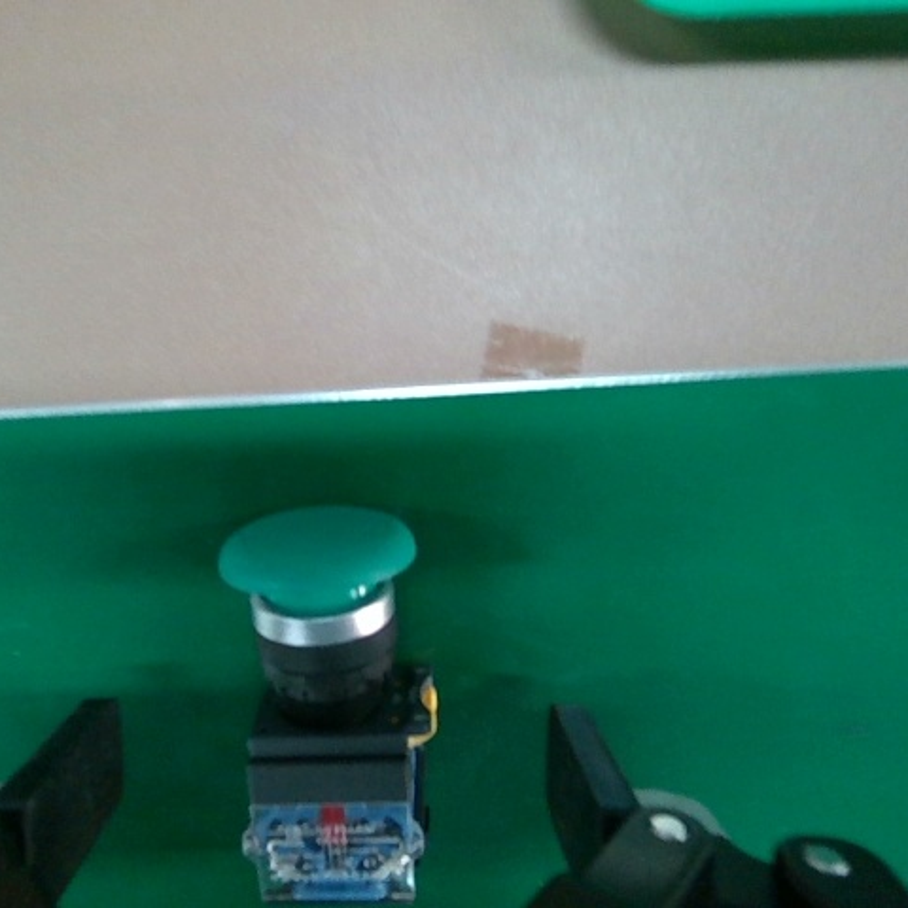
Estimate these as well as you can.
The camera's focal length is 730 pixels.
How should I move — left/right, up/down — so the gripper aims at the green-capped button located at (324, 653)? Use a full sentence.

For the TCP to aim directly at the green-capped button located at (324, 653), the required in-plane correction is 0.2 cm left and 2.5 cm up.

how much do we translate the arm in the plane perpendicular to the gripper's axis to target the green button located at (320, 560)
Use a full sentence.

To line the gripper up with the green button located at (320, 560), it should move 0.3 cm left and 4.1 cm up.

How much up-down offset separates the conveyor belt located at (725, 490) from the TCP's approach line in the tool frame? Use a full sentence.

From the hand camera's perspective, the conveyor belt located at (725, 490) is offset from the gripper centerline by 5.4 cm up.

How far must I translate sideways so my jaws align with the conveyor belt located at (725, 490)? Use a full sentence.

The side offset from the fingertips to the conveyor belt located at (725, 490) works out to 8.1 cm right.

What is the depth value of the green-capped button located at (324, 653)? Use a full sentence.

The depth of the green-capped button located at (324, 653) is 13.9 cm.

